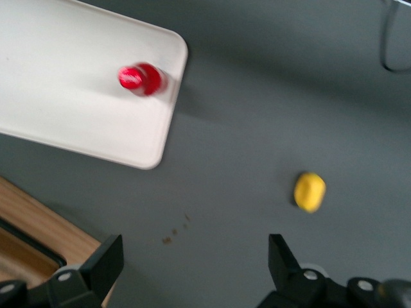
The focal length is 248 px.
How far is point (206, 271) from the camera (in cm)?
58.6
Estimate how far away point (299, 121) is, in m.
0.511
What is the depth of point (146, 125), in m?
0.488
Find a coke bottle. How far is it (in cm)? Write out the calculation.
Location: (138, 78)
Endpoints: (142, 62), (142, 96)
Size in pixels = 96 − 62 = 34 px
Real size ≈ 4.6 cm
Distance = focal length × real size / size in pixels = 248 × 4.6 / 34 = 33.6 cm
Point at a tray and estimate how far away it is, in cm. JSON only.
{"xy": [57, 108], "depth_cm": 46.6}
